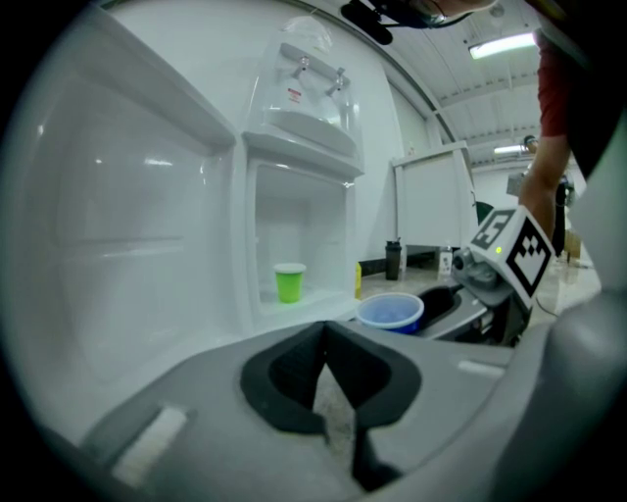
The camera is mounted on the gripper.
Prompt: What distance separates the spot at (376,176) from the camera, in meters?
Response: 0.862 m

Prompt: Distance of the dark bottle at pixel (395,259) from the lens, in meters?
Response: 0.722 m

Prompt: What depth would a depth sensor at the camera report for the spot at (393,214), in meters?
Response: 0.969 m

Prompt: Are the camera and the spot at (242,208) separated by more than 0.1 m?
Response: yes

Prompt: Where along the depth axis is the spot at (381,345), counting from the camera, in meters?
Response: 0.067 m

Prompt: Please tell me whether the spot at (201,143) or the spot at (253,213) is farther from the camera.
Response: the spot at (253,213)

Prompt: Q: distance between the spot at (198,181) and the dark bottle at pixel (395,259), in meters?
Response: 0.813 m

